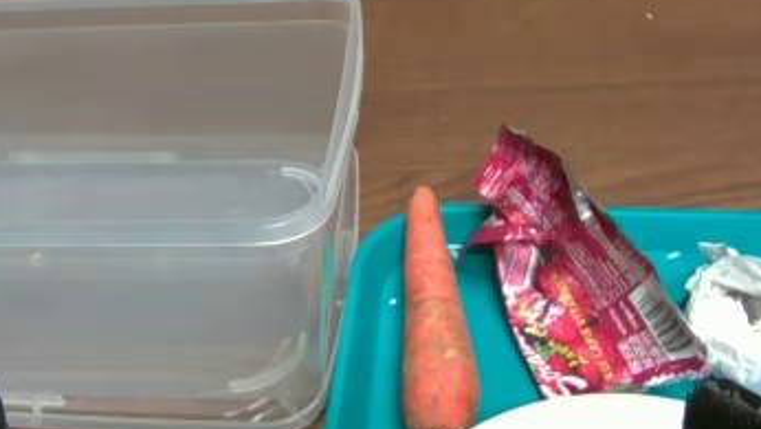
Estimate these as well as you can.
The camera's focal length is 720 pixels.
If this photo were mirrored top-to-bottom, would the carrot appear on the right or left of the red wrapper?
left
Taking horizontal pixel position as a number rising toward the right, does the carrot score higher than the red wrapper?
no
